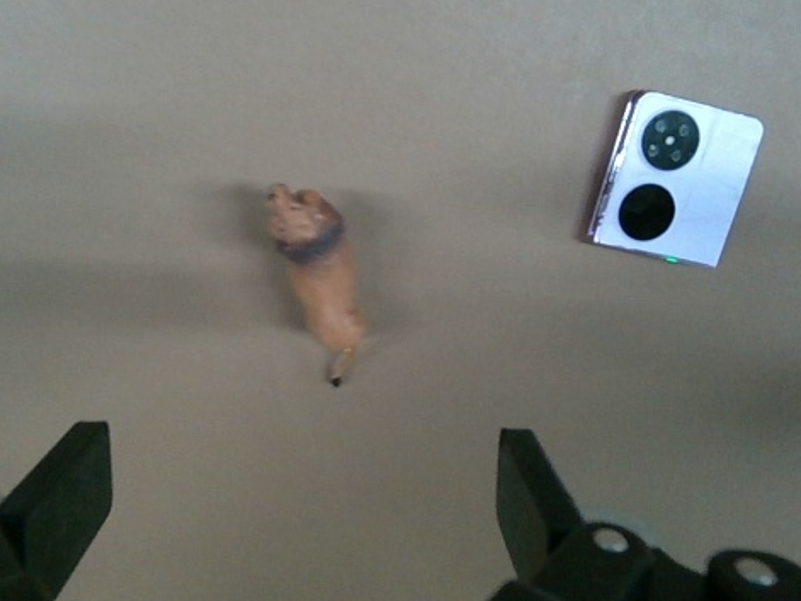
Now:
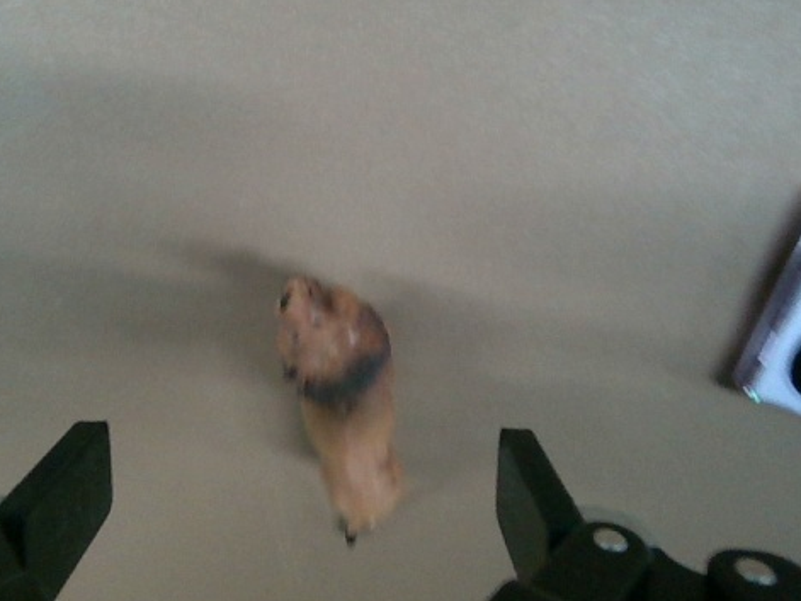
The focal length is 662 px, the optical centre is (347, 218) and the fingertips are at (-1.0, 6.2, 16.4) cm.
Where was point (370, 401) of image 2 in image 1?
[335, 262]
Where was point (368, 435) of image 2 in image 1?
[336, 288]
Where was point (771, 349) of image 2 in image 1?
[606, 208]
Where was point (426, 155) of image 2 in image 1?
[356, 100]
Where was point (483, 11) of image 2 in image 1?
out of view
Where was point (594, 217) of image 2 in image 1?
[477, 130]
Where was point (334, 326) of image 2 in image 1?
[306, 209]
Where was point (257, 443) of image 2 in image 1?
[260, 322]
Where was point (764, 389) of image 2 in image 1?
[604, 235]
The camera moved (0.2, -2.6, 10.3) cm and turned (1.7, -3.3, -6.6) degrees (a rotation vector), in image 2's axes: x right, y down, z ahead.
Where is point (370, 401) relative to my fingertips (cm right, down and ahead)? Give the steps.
Same point in image 1: (335, 262)
Lens distortion: small
Without the rotation = (335, 262) rotated by (-1.7, 3.3, 6.6) degrees = (367, 282)
Disparity in y = 282 - 401 = -119 px
Pixels from centre = 282 - 218 = 64 px
Depth = (focal length · move down - pixels from centre · move ahead) / disparity = (662 · (-2.6) - 64 · 10.3) / (-119) = (-1721.2 - 659.2) / (-119) = -2380.4 / (-119) = 20.0 cm
Right of the camera = (x - centre x) · depth / focal length = (370 - 347) · 20.0 / 662 = 0.7 cm
Down from the camera = (y - centre y) · depth / focal length = (401 - 218) · 20.0 / 662 = 5.5 cm
Offset = (right, down, depth) - fingertips = (0.7, 5.5, 20.0) - (-1.0, 6.2, 16.4) = (1.7, -0.7, 3.6) cm
Between the fingers? no
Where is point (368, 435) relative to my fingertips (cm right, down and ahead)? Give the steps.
Same point in image 1: (336, 288)
Lens distortion: small
Without the rotation = (336, 288) rotated by (-1.7, 3.3, 6.6) degrees = (365, 308)
Disparity in y = 308 - 435 = -127 px
Pixels from centre = 308 - 218 = 90 px
Depth = (focal length · move down - pixels from centre · move ahead) / disparity = (662 · (-2.6) - 90 · 10.3) / (-127) = (-1721.2 - 927) / (-127) = -2648.2 / (-127) = 20.9 cm
Right of the camera = (x - centre x) · depth / focal length = (368 - 347) · 20.9 / 662 = 0.7 cm
Down from the camera = (y - centre y) · depth / focal length = (435 - 218) · 20.9 / 662 = 6.9 cm
Offset = (right, down, depth) - fingertips = (0.7, 6.9, 20.9) - (-1.0, 6.2, 16.4) = (1.7, 0.7, 4.5) cm
Between the fingers? no
